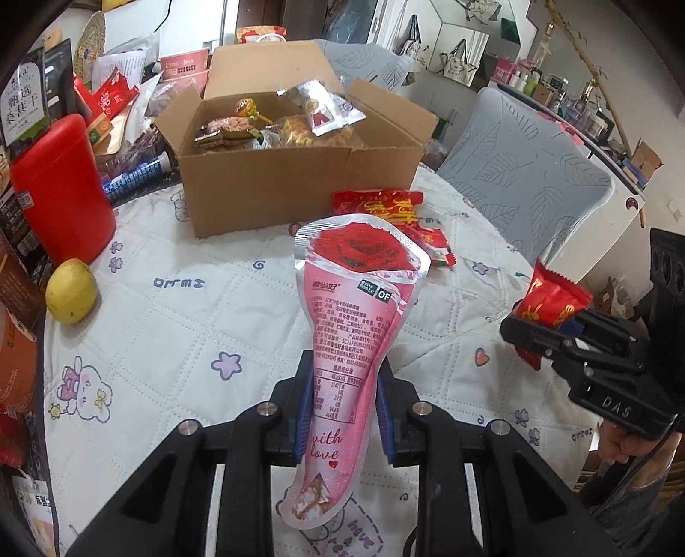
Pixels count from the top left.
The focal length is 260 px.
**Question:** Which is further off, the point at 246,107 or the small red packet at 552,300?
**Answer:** point at 246,107

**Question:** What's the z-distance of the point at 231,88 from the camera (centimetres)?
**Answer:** 29

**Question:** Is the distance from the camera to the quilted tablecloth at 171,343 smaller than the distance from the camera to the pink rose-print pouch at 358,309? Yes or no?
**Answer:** No.

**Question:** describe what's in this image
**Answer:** A black gripper holds a pink rose-print snack pouch over a table with a quilted white cover, with an open cardboard box of snacks behind it and a second hand-held gripper holding a red packet on the right.

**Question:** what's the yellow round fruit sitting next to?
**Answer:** the red canister

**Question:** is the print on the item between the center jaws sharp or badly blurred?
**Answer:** fairly sharp

